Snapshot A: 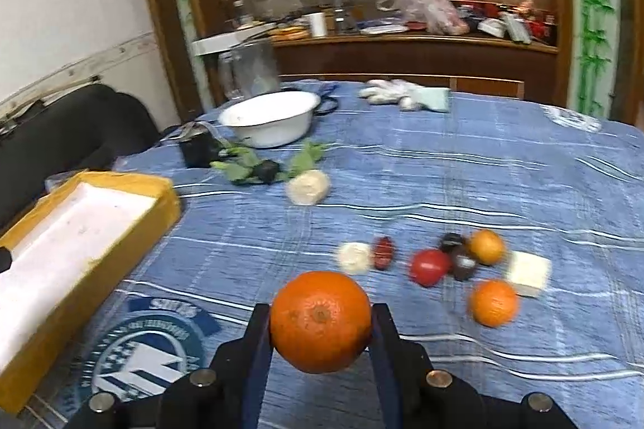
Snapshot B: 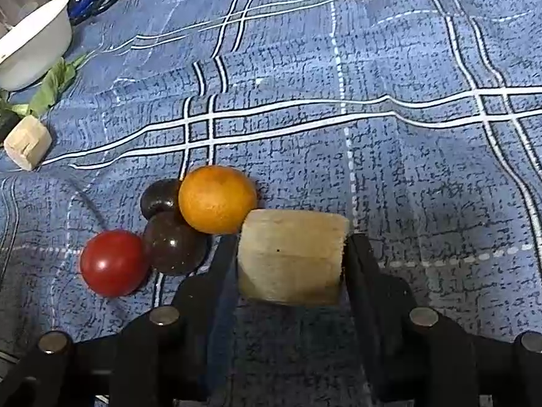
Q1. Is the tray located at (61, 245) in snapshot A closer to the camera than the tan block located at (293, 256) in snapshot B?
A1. No

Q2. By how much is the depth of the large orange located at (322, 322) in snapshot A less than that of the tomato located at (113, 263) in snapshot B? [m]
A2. 0.040 m

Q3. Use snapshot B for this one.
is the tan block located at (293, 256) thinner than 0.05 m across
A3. Yes

